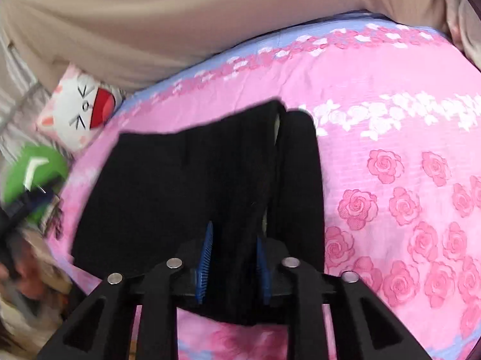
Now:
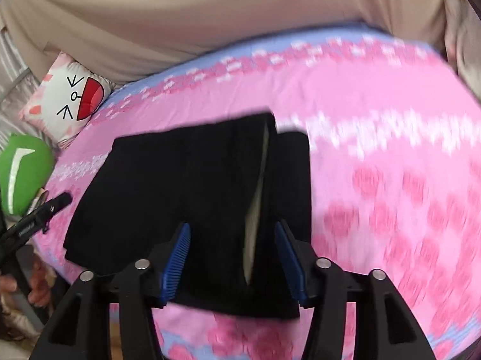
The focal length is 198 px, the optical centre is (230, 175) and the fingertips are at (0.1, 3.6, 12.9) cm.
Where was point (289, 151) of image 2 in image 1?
[297, 139]
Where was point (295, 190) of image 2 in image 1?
[305, 178]
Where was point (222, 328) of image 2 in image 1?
[224, 333]
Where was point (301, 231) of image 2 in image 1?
[312, 223]
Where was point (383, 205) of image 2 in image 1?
[403, 191]
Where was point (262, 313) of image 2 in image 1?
[266, 317]
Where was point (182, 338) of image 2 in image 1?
[183, 343]
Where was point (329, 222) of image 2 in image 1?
[344, 211]
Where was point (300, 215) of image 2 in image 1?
[310, 206]
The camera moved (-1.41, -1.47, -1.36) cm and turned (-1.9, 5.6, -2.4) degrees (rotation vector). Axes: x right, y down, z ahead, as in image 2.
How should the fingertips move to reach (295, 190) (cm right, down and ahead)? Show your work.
Match in image 1: (305, 178)
Lens distortion: small
Without the rotation = (305, 178) rotated by (1.9, -5.6, 2.4) degrees = (284, 174)
Disparity in y = 174 - 190 = -16 px
Pixels from centre = 174 - 175 = -1 px
Depth = (focal length · move down - pixels from centre · move ahead) / disparity = (198 · (-1.47) - (-1) · (-1.36)) / (-16) = (-291.06 - 1.36) / (-16) = -292.42 / (-16) = 18.3 cm
Right of the camera ≈ 6.2 cm
Down from the camera ≈ 1.4 cm
From the fingertips = (right, down, depth) - fingertips = (6.2, 1.4, 18.3) - (0.1, 3.6, 12.9) = (6.1, -2.2, 5.4) cm
Between the fingers? no
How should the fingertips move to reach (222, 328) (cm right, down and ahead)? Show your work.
Match in image 1: (224, 333)
Lens distortion: significant, but it mostly cancels in the depth
Without the rotation = (224, 333) rotated by (1.9, -5.6, 2.4) degrees = (199, 323)
Disparity in x = 199 - 222 = -23 px
Pixels from centre = 199 - 230 = -31 px
Depth = (focal length · move right - pixels from centre · move ahead) / disparity = (198 · (-1.41) - (-31) · (-1.36)) / (-23) = (-279.18 - 42.16) / (-23) = -321.34 / (-23) = 14.0 cm
Right of the camera ≈ -0.8 cm
Down from the camera ≈ 14.0 cm
From the fingertips = (right, down, depth) - fingertips = (-0.8, 14.0, 14.0) - (0.1, 3.6, 12.9) = (-0.9, 10.4, 1.1) cm
Between the fingers? no
